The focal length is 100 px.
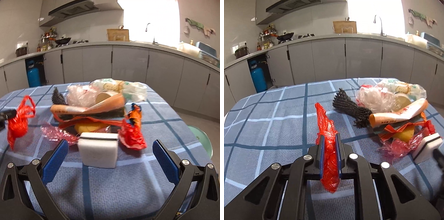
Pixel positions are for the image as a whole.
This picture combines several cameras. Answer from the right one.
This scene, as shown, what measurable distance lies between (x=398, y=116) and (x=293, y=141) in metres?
0.227

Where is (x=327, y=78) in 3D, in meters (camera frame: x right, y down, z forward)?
(-0.078, -0.421, 1.359)

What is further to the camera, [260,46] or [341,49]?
[260,46]

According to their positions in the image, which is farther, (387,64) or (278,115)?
(387,64)

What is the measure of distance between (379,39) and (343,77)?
67.3 centimetres

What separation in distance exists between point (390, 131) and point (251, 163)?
28.9cm

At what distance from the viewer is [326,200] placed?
0.372 feet

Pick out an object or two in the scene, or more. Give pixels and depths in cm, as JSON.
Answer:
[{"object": "table", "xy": [262, 128], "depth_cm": 23.7}, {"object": "red bag", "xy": [328, 135], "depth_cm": 13.2}]

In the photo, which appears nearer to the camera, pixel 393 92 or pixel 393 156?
pixel 393 156

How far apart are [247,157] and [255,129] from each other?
0.096m

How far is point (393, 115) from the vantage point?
18.4cm

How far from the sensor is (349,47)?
3.394 feet

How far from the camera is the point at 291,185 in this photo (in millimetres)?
43

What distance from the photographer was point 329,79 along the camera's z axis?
4.465ft

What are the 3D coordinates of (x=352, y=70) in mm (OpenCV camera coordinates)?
(228, -477, 1210)

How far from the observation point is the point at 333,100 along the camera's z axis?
0.284 m

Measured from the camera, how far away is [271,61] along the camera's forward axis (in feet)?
4.500

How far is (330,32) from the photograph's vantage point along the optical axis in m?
1.401
